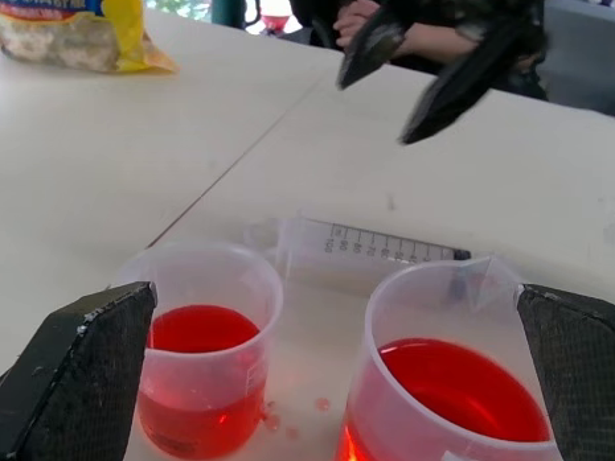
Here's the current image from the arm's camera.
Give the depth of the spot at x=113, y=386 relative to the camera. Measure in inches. 3.0 inches
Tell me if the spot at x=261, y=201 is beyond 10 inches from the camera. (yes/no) yes
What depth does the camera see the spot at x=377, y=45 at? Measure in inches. 12.6 inches
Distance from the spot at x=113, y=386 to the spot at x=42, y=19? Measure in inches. 23.4 inches
